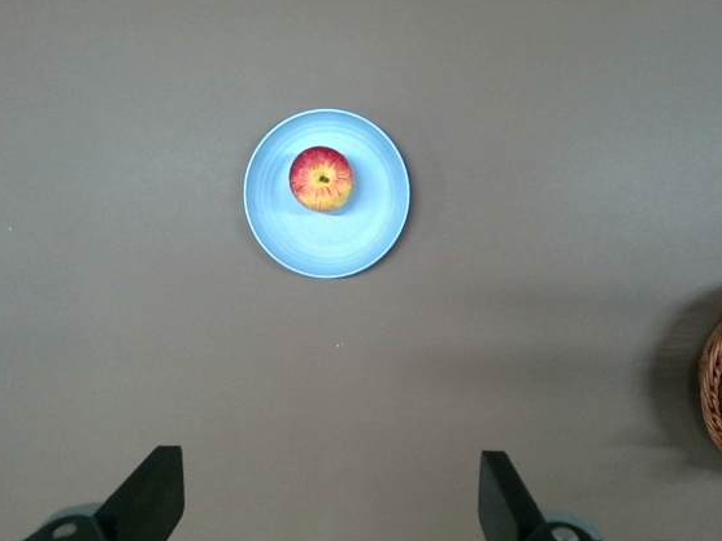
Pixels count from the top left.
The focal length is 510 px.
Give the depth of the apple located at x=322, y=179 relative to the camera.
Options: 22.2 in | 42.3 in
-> 22.2 in
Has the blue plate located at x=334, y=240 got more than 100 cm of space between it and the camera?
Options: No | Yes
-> No
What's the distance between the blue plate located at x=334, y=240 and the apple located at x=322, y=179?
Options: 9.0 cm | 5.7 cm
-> 9.0 cm
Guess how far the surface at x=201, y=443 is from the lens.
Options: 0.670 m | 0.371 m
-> 0.670 m
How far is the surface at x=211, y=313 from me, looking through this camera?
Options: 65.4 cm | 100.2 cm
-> 65.4 cm
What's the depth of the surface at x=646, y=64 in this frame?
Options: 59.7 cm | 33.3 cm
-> 59.7 cm
